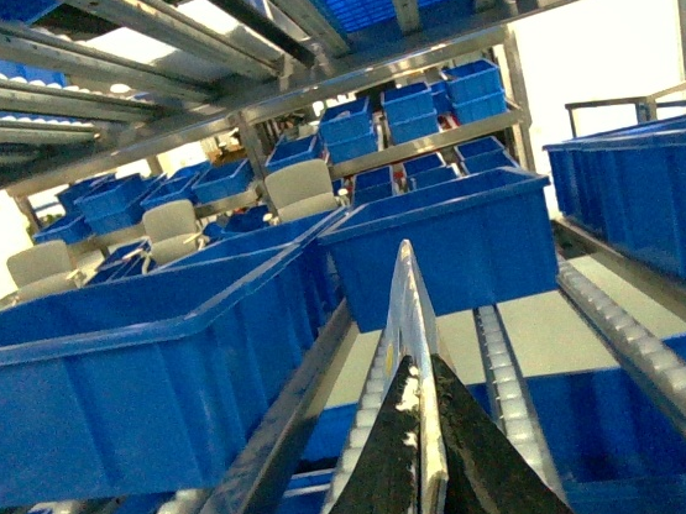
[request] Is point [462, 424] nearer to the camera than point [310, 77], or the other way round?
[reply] point [462, 424]
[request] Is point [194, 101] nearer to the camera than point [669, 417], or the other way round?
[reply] point [669, 417]
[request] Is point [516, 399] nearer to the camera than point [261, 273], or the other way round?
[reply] point [516, 399]
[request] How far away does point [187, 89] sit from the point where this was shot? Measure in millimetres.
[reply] 1065 mm
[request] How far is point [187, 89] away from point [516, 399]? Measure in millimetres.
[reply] 910 mm
